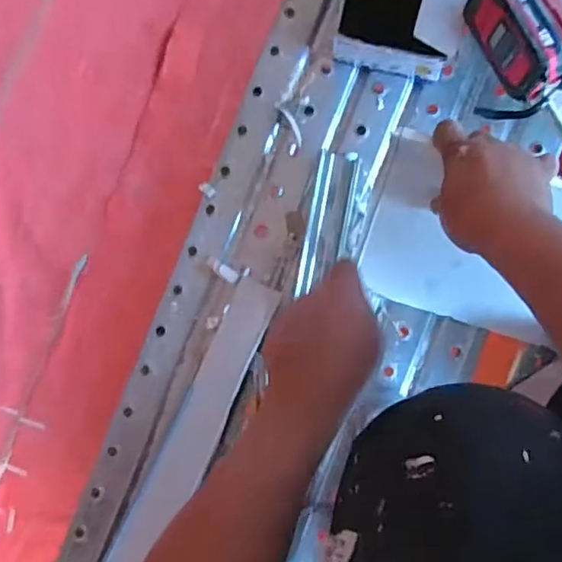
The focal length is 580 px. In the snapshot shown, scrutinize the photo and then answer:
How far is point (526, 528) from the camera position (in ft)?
0.801

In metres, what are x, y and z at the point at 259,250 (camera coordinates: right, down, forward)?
(-0.021, -0.035, 0.701)

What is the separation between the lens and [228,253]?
2.307ft

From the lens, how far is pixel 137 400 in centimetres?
71.3

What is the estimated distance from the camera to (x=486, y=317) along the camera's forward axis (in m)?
0.636

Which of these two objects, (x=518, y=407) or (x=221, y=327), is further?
(x=221, y=327)

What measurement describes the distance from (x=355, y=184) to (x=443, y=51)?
0.560 feet

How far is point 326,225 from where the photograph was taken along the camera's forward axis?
0.668 metres

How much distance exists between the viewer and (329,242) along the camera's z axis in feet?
2.185

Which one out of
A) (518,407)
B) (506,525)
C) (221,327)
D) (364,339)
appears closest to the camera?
(506,525)

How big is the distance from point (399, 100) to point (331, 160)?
0.113 m

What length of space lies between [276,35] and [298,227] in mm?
233

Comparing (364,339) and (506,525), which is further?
(364,339)

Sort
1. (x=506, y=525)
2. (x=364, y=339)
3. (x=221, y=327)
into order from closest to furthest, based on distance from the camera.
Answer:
(x=506, y=525)
(x=364, y=339)
(x=221, y=327)

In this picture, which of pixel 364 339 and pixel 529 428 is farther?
pixel 364 339

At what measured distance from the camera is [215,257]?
0.702m

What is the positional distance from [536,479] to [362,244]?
384 mm

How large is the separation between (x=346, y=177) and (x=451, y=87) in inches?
6.77

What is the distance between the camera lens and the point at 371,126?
0.681m

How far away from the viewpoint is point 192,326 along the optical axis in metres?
0.708

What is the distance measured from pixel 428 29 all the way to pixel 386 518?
1.693 ft

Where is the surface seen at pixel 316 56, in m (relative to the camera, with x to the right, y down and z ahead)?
(0.048, -0.270, 0.700)

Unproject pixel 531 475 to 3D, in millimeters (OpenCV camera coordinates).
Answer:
(116, 90, 253)
